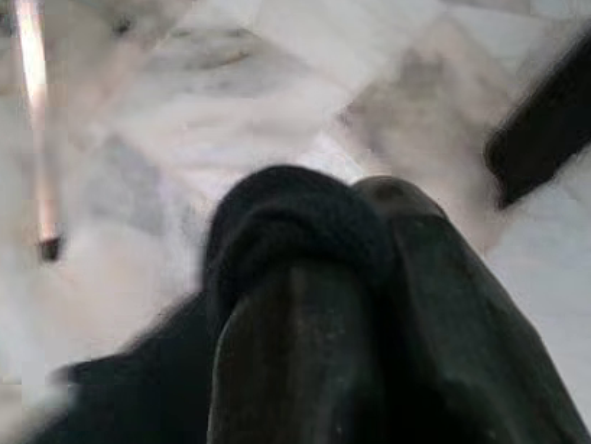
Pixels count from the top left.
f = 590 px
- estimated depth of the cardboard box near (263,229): not in view
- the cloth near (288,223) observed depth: 2.6 inches
